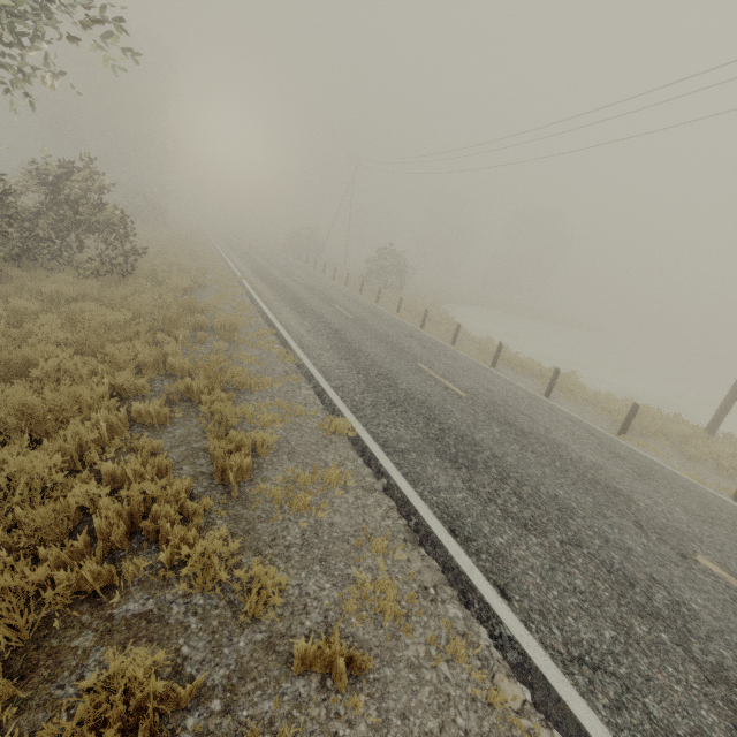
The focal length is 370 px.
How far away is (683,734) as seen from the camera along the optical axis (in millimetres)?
3012

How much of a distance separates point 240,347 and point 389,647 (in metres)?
7.92

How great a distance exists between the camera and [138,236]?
76.2 feet

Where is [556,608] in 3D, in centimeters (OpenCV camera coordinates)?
(200, 255, 391)

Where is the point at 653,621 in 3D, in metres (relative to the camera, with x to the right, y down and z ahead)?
(3.09, 2.74, 4.00)

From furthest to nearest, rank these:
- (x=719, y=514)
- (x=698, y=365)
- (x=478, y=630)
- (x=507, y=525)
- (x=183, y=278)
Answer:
(x=698, y=365) > (x=183, y=278) > (x=719, y=514) > (x=507, y=525) > (x=478, y=630)

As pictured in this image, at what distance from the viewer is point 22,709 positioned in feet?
8.03

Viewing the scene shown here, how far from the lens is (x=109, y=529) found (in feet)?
11.7

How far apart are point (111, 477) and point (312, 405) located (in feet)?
12.1

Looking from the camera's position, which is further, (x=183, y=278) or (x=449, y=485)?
(x=183, y=278)

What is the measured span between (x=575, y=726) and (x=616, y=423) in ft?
33.1

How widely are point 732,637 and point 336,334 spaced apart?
34.6 feet

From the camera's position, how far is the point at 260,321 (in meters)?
12.4

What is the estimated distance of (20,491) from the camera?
362 cm

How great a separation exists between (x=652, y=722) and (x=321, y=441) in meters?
4.81

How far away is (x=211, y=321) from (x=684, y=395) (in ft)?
84.5

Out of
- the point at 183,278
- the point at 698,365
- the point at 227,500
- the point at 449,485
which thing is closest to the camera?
the point at 227,500

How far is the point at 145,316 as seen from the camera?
31.5 feet

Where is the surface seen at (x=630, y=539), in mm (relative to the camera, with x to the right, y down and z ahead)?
(3752, 2449, 5277)

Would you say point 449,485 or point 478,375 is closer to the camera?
point 449,485

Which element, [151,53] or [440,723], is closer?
[440,723]

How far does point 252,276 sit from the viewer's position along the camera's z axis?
1981 centimetres
